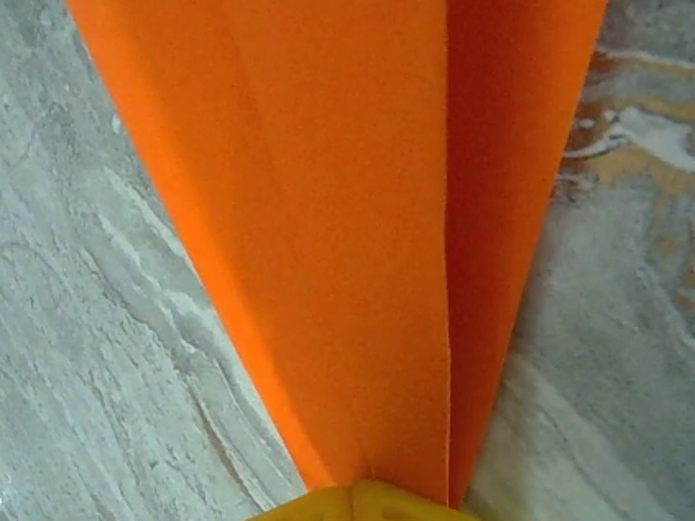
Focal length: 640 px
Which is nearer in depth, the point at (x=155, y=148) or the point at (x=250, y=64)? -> the point at (x=250, y=64)
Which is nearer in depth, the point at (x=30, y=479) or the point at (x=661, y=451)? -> the point at (x=661, y=451)
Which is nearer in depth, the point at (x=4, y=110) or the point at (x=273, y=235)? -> the point at (x=273, y=235)
